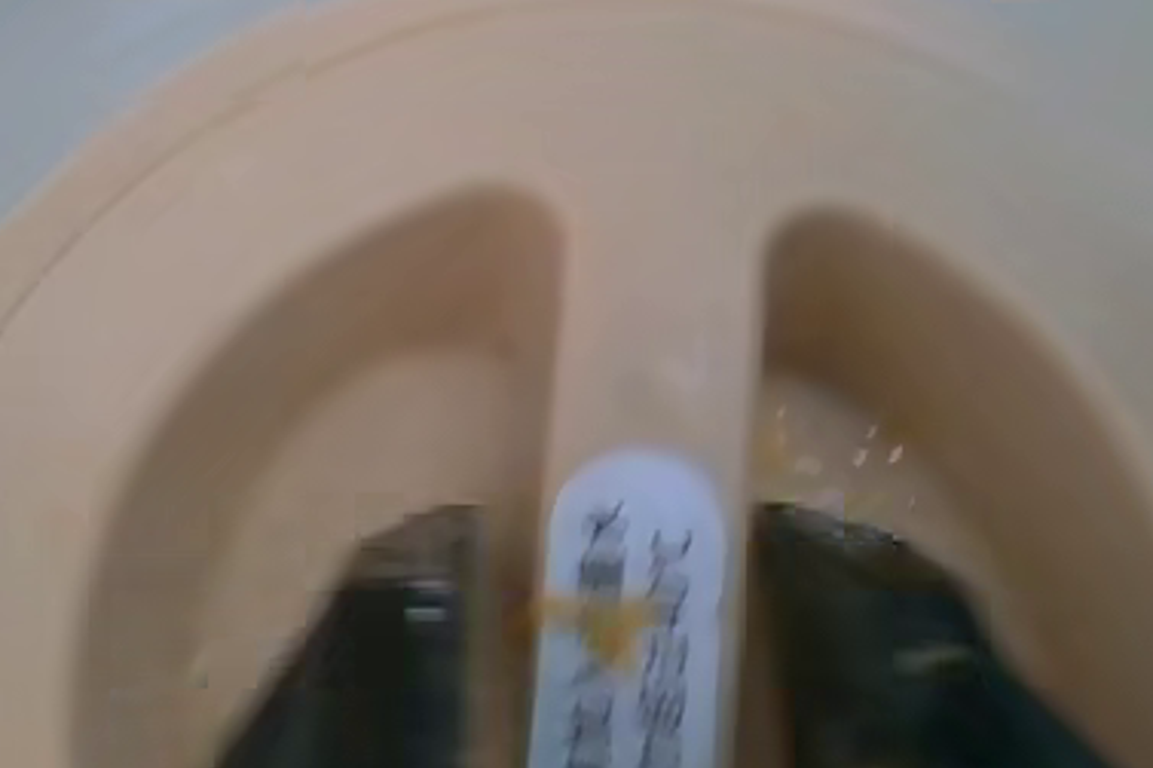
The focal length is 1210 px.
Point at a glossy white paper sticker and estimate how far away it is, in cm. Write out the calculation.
Pixel: (625, 748)
Opposite edges: (535, 741), (718, 755)
Span in pixels = √((718 − 535)² + (755 − 741)²) = 184 px
True span ≈ 1.3 cm
Distance = focal length × true span ÷ span in pixels = 1210 × 1.3 ÷ 184 = 8.5 cm
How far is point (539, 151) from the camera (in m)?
0.11
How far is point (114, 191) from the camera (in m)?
0.12
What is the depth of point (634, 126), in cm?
10.6
